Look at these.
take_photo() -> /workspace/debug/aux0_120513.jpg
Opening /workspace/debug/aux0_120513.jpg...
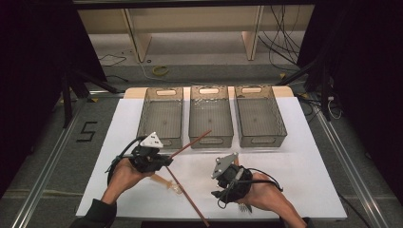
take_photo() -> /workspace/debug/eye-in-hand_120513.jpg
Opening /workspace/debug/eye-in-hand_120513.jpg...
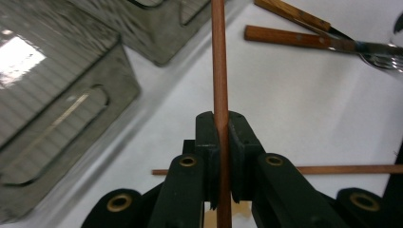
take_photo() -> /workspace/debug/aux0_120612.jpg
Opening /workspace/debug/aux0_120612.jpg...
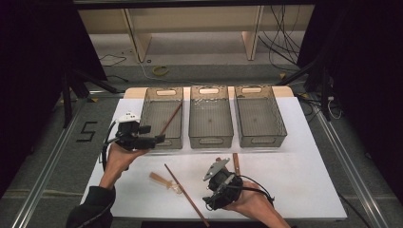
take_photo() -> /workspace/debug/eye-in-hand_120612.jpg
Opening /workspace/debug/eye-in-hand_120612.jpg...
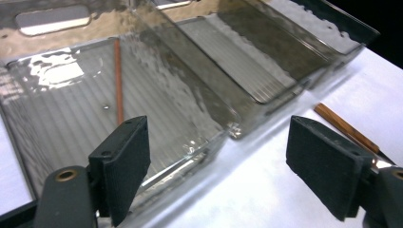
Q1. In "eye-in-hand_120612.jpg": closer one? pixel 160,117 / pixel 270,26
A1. pixel 160,117

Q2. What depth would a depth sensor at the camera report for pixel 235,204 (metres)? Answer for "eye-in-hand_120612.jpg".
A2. about 0.214 m

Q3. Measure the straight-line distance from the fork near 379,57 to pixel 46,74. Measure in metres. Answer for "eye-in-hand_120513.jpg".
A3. about 0.370 m

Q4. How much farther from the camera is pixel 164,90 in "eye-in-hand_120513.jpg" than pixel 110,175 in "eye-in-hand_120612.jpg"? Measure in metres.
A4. 0.150 m

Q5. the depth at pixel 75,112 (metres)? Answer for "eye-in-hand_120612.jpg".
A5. about 0.240 m

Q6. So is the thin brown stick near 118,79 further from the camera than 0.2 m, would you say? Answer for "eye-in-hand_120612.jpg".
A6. yes

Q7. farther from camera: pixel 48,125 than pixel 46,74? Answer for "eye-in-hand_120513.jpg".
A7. no

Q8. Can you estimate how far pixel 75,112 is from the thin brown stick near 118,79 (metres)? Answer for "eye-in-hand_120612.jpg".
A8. about 0.070 m

